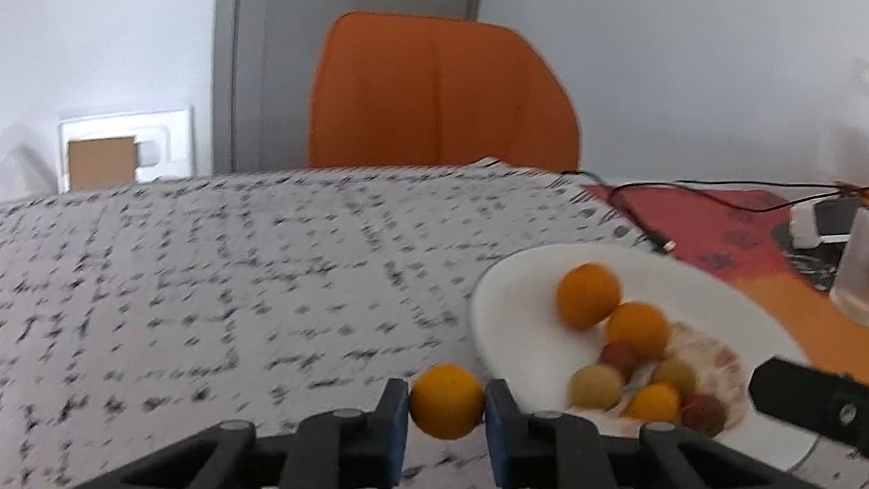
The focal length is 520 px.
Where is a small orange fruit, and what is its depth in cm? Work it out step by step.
Location: (448, 401)
Edge pixels: (447, 363), (447, 440)
Apparent size = 440 - 363 = 77 px
Actual size ≈ 2.1 cm
Depth = focal length × actual size / apparent size = 520 × 2.1 / 77 = 14.2 cm
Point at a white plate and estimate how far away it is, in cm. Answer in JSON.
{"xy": [517, 306], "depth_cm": 28.6}
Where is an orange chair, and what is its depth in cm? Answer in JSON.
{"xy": [441, 91], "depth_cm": 79.6}
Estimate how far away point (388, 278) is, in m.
0.333
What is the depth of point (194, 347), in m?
0.246
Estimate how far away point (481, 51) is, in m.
0.809
